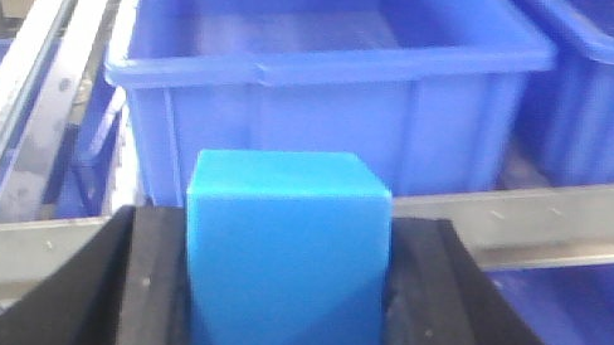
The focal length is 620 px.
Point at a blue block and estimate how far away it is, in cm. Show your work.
Pixel: (290, 227)
Endpoints: (189, 265), (386, 265)
Span in the image = 386 - 189 = 197 px
True span ≈ 3.3 cm
Depth = focal length × true span / span in the image = 620 × 3.3 / 197 = 10.4 cm
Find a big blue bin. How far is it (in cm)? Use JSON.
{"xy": [303, 24], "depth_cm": 93.4}
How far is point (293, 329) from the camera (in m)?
0.107
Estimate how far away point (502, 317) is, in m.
0.087
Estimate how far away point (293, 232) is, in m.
0.100
